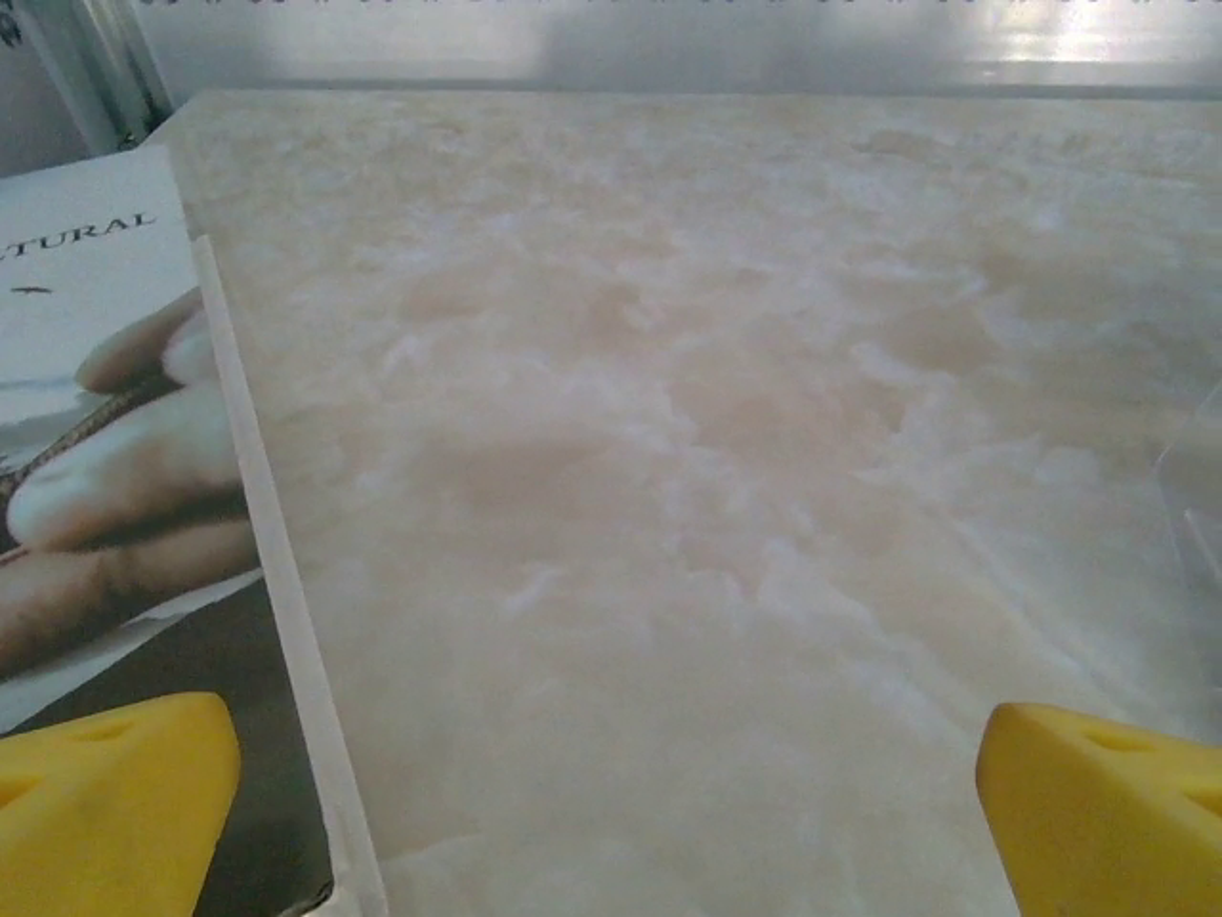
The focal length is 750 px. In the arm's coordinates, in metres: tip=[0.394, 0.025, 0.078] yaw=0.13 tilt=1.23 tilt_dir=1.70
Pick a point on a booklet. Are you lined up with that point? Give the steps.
Booklet: pixel (113, 480)
Going straight down, the gripper lands at: (600, 892)
Offset right in the image ≈ -0.105 m
Offset up in the image ≈ 0.067 m
Image right, in the arm's axes = (cos(yaw), sin(yaw)) = (cos(0.13), sin(0.13)) = (0.992, 0.130)
Image up, in the arm's axes = (-sin(yaw), cos(yaw)) = (-0.130, 0.992)
Move = offset right × image right + offset up × image up = -0.105 × (0.992, 0.130) + 0.067 × (-0.130, 0.992) = (-0.113, 0.053) m
Goal = tip + move = (0.394, 0.025) + (-0.113, 0.053) = (0.281, 0.078) m
Length of the move = √((-0.113)² + 0.053²) = 0.125 m
Lined up (within 0.02 m)? 0.125 ≥ 0.02, so no
